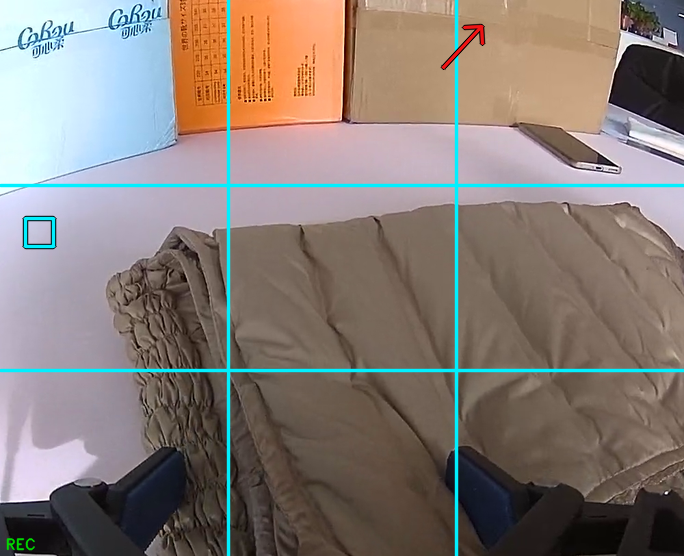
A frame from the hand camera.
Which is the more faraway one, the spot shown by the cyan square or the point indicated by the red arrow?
The point indicated by the red arrow
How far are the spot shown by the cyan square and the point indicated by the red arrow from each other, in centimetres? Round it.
Roughly 54 cm
